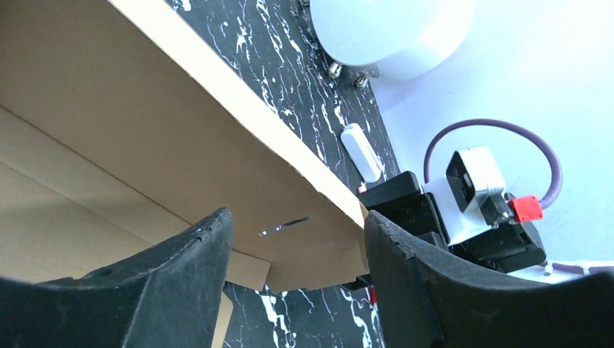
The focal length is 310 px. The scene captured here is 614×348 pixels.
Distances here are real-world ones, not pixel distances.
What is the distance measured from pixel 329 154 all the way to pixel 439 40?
264 millimetres

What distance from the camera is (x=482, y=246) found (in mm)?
301

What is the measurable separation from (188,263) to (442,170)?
2.381 feet

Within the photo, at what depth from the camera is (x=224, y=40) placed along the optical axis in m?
0.369

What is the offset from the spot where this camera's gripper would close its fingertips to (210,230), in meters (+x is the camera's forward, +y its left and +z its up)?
(-0.037, 0.030, -0.002)

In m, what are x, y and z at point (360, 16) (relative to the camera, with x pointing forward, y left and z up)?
(0.514, -0.098, 0.265)

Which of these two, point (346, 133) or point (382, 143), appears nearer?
point (346, 133)

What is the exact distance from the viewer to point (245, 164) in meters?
0.164

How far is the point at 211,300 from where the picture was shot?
0.376ft

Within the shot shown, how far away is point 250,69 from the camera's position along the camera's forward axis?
39.3 cm

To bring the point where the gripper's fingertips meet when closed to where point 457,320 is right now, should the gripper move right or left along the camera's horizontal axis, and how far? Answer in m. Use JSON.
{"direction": "right", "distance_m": 0.032}

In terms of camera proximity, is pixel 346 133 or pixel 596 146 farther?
pixel 596 146

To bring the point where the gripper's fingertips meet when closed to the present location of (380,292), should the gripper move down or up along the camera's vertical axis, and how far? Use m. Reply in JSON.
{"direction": "down", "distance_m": 0.024}

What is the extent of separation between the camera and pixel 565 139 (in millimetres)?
592

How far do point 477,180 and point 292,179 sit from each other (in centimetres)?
15.3

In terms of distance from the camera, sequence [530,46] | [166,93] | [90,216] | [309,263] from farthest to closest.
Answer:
[530,46]
[309,263]
[90,216]
[166,93]

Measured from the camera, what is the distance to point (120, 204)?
216 millimetres

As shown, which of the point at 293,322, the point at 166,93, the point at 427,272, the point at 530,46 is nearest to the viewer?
the point at 427,272

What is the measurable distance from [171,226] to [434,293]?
21.5cm

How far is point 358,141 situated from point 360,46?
157 millimetres

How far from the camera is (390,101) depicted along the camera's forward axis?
782 millimetres

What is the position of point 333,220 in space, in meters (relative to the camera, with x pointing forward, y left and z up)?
(0.192, -0.020, -0.027)

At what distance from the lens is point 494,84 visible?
0.653 metres

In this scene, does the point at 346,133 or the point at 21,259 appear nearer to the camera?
the point at 21,259

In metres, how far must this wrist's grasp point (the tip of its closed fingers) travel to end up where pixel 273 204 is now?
0.044

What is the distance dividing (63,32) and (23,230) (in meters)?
0.116

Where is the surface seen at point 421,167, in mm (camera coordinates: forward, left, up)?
(747, -288, 22)
